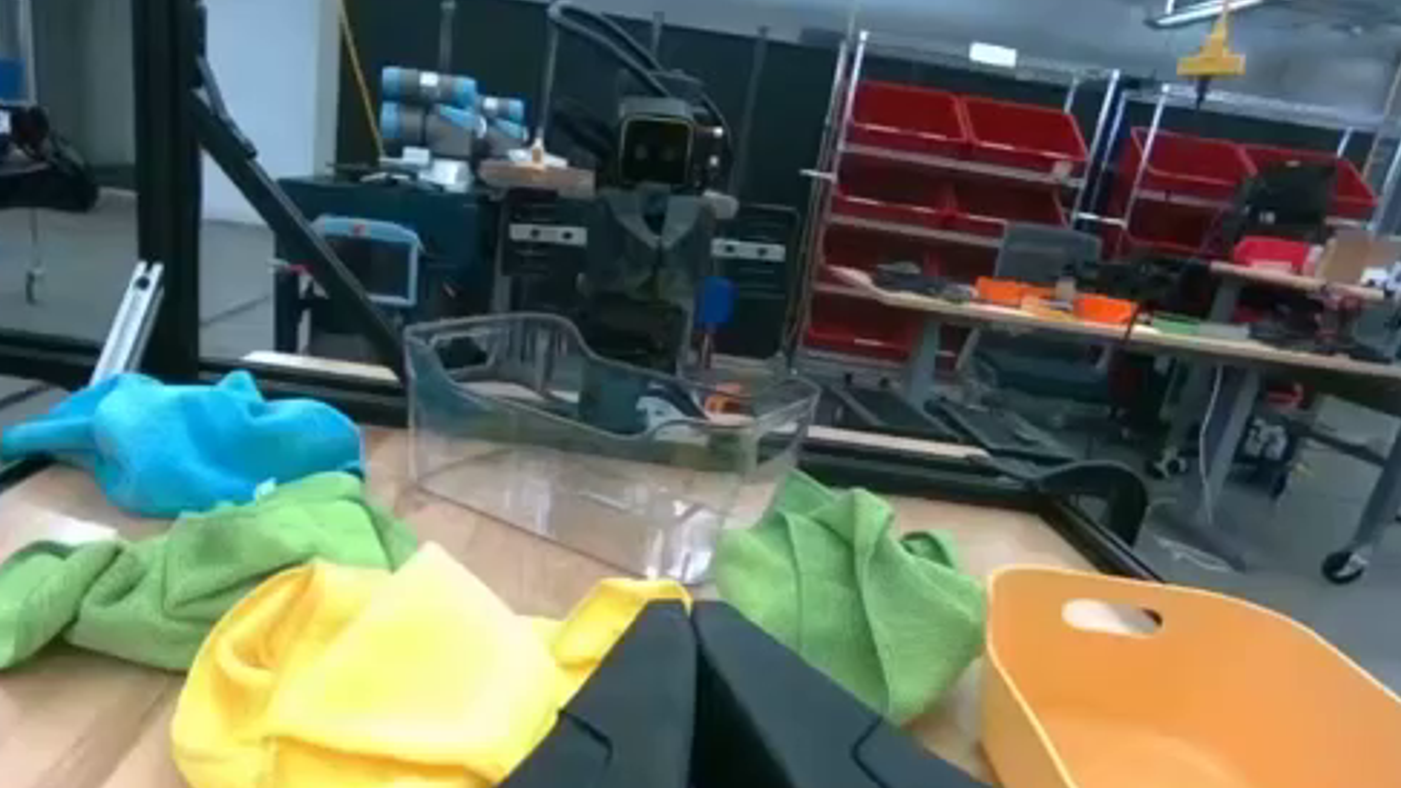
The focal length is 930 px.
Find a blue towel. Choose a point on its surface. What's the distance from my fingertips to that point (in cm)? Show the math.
Where the fingertips would meet: at (699, 633), depth ~ 10.9 cm
Blue towel: at (182, 444), depth ~ 54.3 cm
Ahead = object depth - fingertip depth = 54.3 - 10.9 = 43.4 cm
Right of the fingertips ~ -26.0 cm
Down from the fingertips ~ -3.6 cm
Distance = sqrt(ahead**2 + right**2 + down**2) = sqrt(43.4**2 + (-26.0)**2 + (-3.6)**2) = 50.7 cm
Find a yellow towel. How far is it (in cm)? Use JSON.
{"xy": [375, 697], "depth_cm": 34.3}
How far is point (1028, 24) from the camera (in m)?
4.227
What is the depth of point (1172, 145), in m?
4.046
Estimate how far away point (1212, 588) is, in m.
2.816
